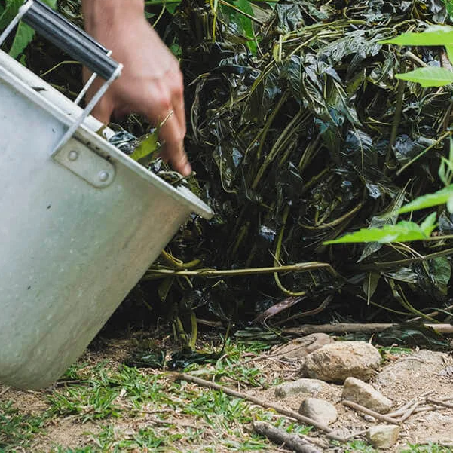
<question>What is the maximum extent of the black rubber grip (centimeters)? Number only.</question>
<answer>10</answer>
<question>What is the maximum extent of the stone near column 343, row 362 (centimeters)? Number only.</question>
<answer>9</answer>
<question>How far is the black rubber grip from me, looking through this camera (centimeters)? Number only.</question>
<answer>120</answer>
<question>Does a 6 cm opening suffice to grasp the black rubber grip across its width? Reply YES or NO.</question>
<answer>YES</answer>
